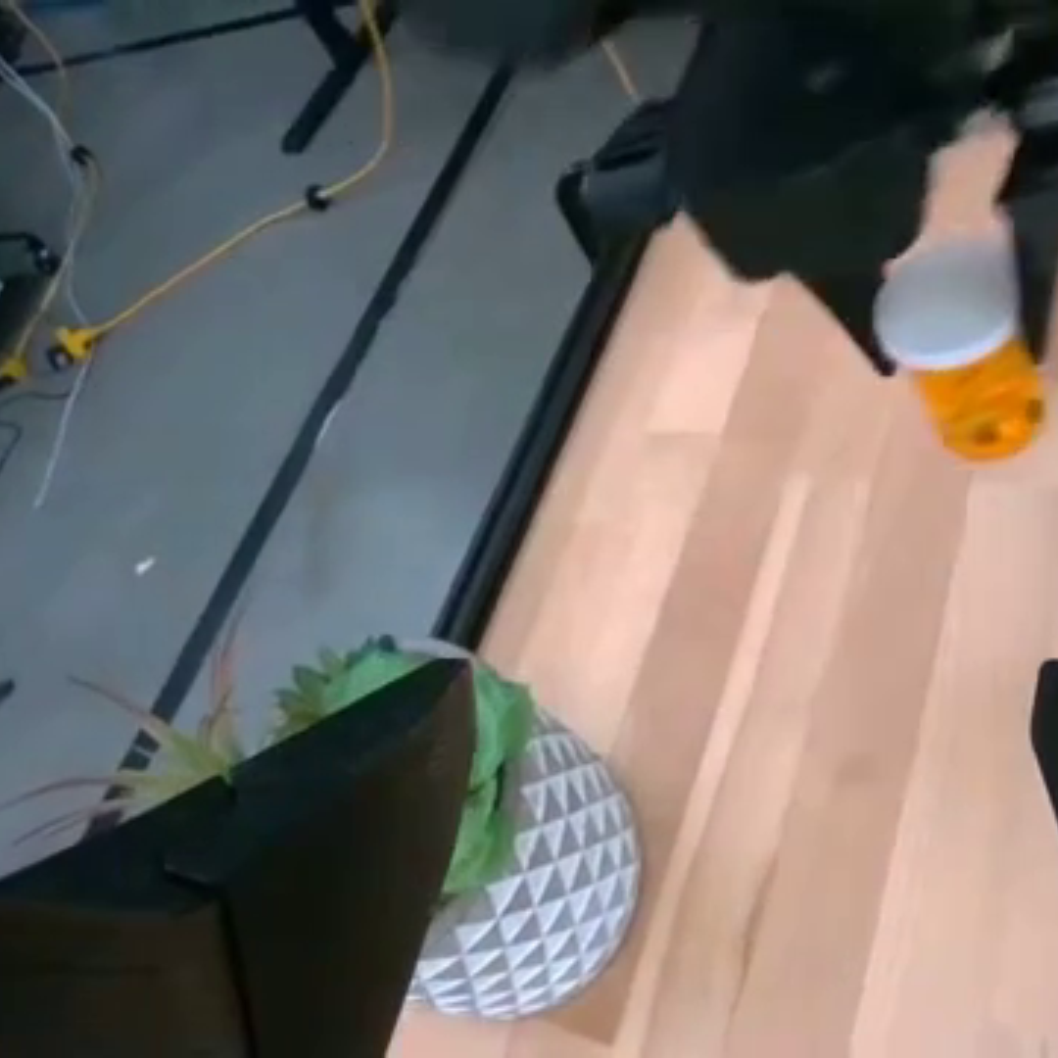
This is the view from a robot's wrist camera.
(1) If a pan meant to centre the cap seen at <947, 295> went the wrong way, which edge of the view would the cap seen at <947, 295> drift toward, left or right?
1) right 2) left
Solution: 1
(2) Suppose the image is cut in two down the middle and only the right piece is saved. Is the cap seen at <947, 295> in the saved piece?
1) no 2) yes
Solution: 2
